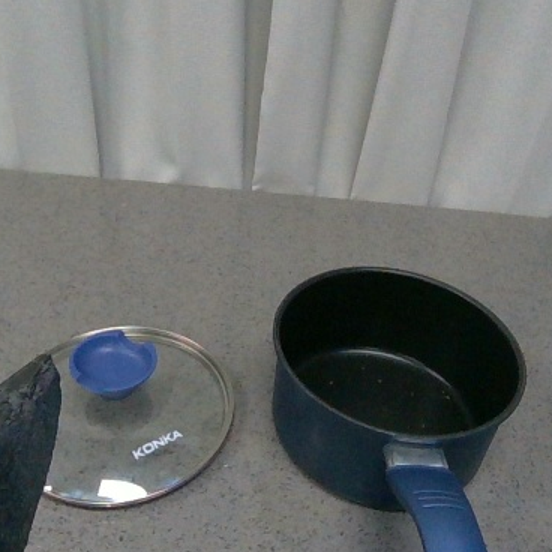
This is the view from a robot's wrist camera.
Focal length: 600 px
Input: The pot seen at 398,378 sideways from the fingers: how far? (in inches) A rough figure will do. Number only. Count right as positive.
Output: +4
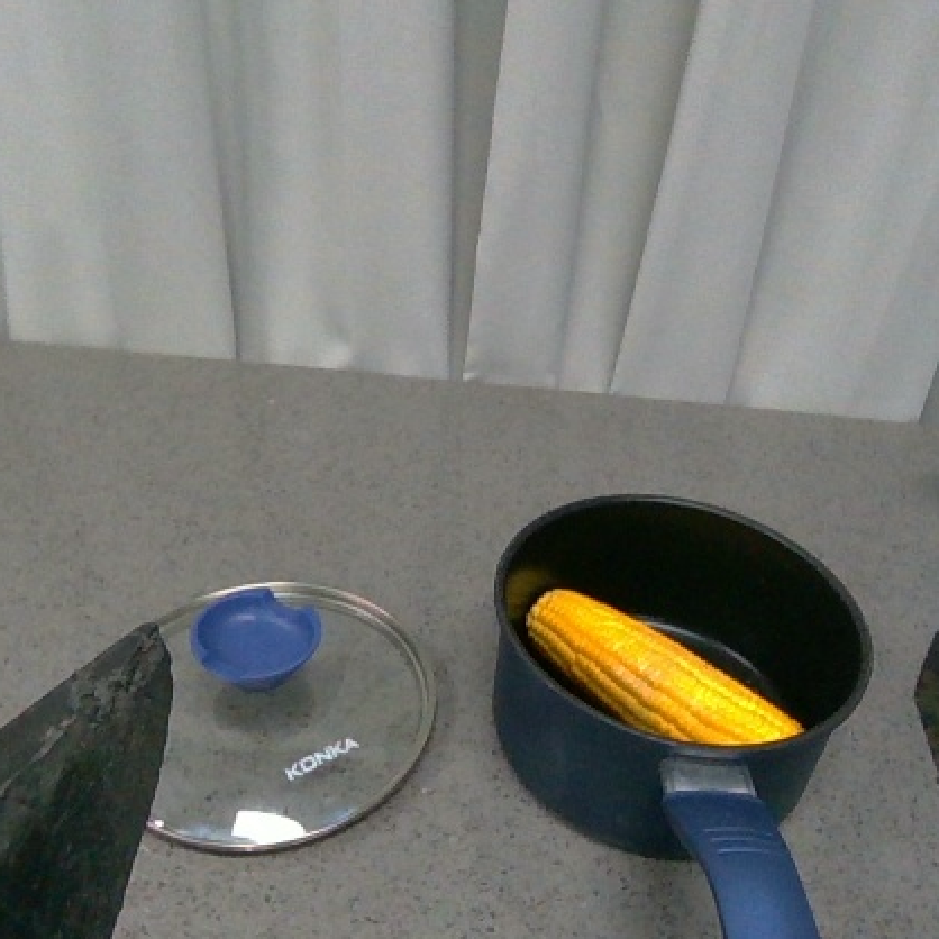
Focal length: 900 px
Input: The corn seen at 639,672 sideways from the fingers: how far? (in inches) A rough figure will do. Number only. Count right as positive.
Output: +3
